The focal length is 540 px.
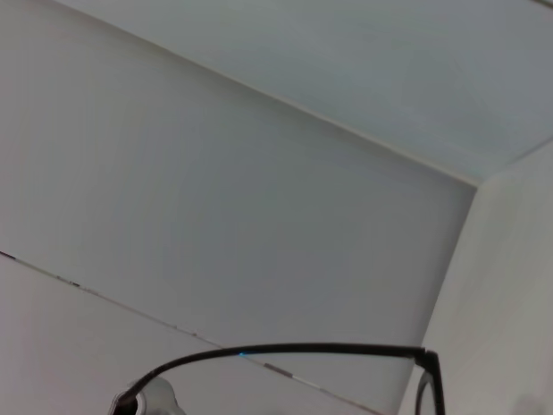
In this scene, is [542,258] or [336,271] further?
[336,271]

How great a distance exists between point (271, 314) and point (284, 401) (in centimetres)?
11.6

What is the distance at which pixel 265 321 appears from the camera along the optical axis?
29.70 inches

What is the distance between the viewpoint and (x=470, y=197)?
32.51 inches

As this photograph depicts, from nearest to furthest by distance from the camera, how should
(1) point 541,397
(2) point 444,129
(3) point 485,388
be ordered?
(1) point 541,397, (3) point 485,388, (2) point 444,129

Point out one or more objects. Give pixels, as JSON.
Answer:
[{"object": "black glasses", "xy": [295, 348]}]

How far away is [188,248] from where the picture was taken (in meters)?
0.760

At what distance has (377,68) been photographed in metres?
0.668

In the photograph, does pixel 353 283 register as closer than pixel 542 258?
No

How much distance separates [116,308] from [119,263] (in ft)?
0.197

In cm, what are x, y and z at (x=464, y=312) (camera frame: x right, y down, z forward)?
(24.4, 13.7, 70.5)

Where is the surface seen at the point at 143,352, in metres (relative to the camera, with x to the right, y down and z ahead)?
(-0.178, 0.194, 0.729)

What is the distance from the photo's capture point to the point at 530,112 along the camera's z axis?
625mm

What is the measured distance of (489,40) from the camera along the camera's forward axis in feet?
1.788

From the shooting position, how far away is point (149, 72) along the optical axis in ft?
2.629

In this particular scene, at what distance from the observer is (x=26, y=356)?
71.4 cm

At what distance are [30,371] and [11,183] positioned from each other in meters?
0.251

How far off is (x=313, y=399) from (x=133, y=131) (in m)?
0.451
